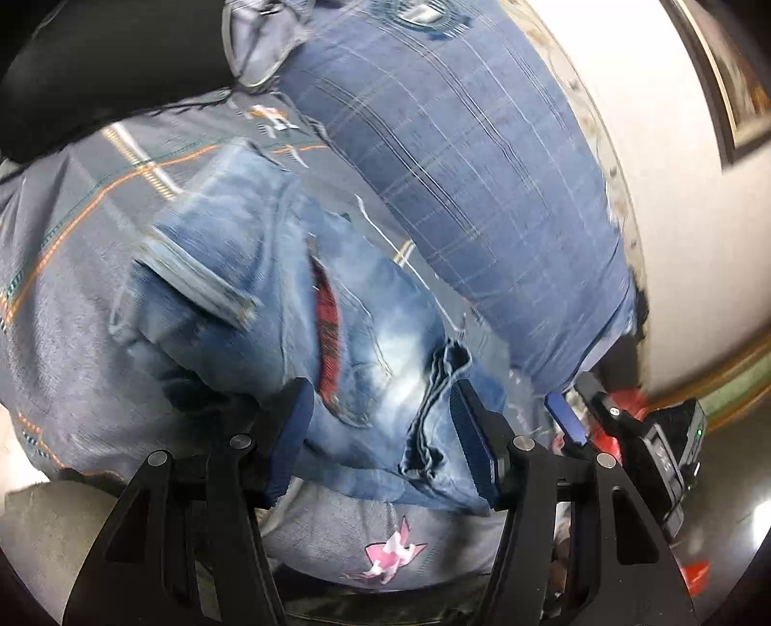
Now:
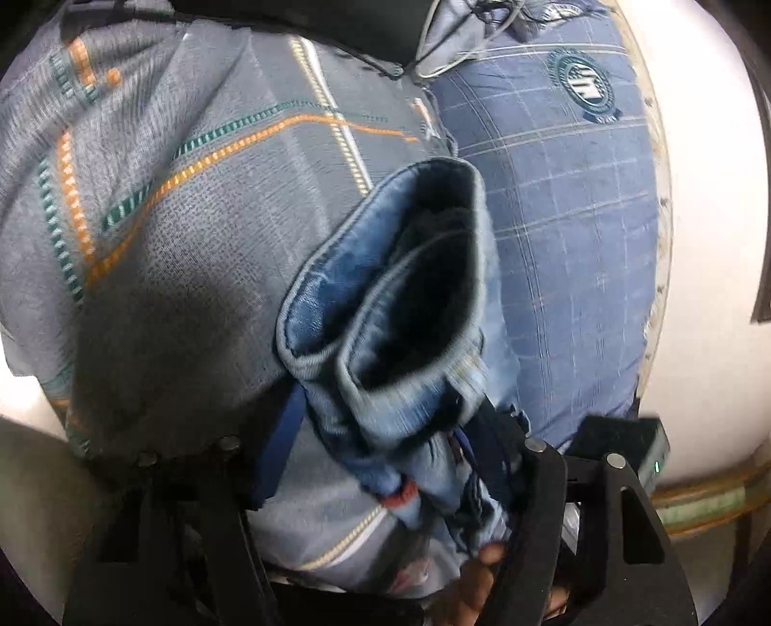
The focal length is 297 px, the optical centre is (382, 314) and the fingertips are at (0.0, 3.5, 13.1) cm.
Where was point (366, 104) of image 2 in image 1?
[179, 140]
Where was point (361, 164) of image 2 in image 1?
[175, 188]
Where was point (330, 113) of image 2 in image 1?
[142, 166]
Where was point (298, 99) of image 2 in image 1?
[113, 170]
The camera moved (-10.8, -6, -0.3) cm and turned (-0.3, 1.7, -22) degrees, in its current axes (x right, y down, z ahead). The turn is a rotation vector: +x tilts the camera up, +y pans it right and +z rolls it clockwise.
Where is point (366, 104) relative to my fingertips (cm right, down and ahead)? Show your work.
Match in image 1: (179, 140)
Lens distortion: too large to triangulate
Estimated depth ≈ 19.4 cm
Right of the camera ≈ -1.2 cm
Down from the camera ≈ -16.8 cm
From the fingertips = (right, down, depth) - fingertips = (-1.2, -16.8, 19.4) - (0.0, 3.5, 13.1) = (-1.2, -20.3, 6.3) cm
If I closed now, would that point be between the fingertips? no
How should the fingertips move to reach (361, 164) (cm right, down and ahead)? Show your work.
Match in image 1: (175, 188)
Lens distortion: too large to triangulate
Estimated depth ≈ 17.9 cm
Right of the camera ≈ -1.4 cm
Down from the camera ≈ -10.0 cm
From the fingertips = (right, down, depth) - fingertips = (-1.4, -10.0, 17.9) - (0.0, 3.5, 13.1) = (-1.4, -13.5, 4.8) cm
If I closed now, would that point be between the fingertips? no
